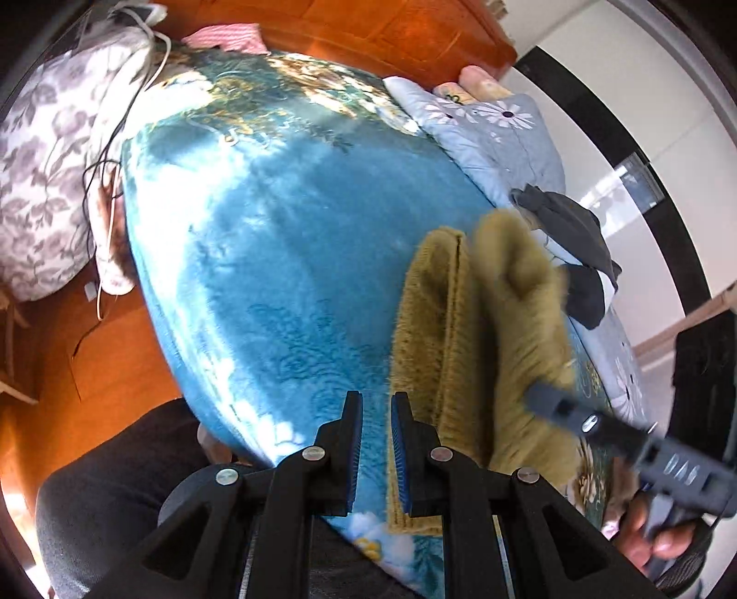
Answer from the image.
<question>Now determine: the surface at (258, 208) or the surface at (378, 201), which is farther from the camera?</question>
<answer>The surface at (378, 201).</answer>
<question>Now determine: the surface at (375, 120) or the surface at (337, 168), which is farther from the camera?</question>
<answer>The surface at (375, 120).</answer>
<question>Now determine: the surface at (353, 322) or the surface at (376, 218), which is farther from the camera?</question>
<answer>The surface at (376, 218).</answer>
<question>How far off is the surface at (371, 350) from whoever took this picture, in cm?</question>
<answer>21.5 cm.</answer>
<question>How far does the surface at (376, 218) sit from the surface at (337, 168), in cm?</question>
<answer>8.6 cm.</answer>
